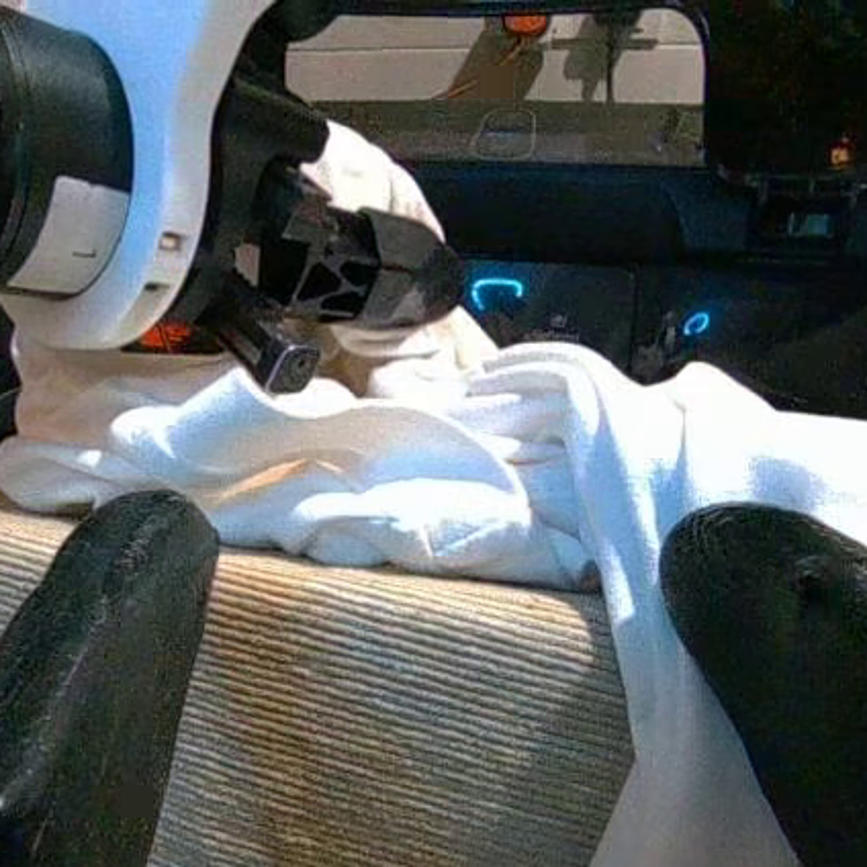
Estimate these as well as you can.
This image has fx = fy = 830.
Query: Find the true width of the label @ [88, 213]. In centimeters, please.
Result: In reality, the label @ [88, 213] is 1.2 cm wide.
